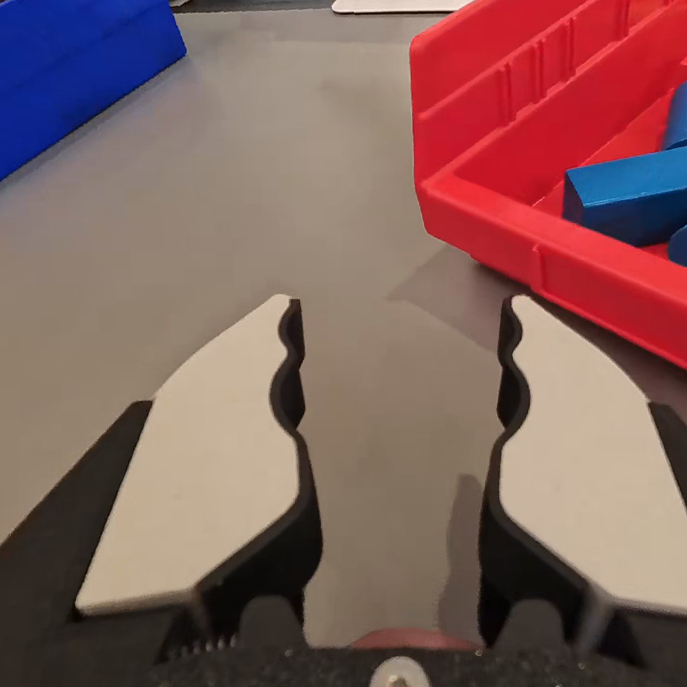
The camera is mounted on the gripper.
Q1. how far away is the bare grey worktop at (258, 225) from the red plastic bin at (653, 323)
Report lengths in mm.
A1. About 239 millimeters apart.

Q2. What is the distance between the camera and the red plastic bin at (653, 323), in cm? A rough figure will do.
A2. I'd say 15 centimeters.

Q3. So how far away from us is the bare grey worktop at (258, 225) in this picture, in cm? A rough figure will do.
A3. I'd estimate 33 centimeters.

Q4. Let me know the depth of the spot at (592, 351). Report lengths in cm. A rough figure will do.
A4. Looks like 10 centimeters.

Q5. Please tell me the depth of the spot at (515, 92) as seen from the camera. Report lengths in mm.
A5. Depth: 218 millimeters.

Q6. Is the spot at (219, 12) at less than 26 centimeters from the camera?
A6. No

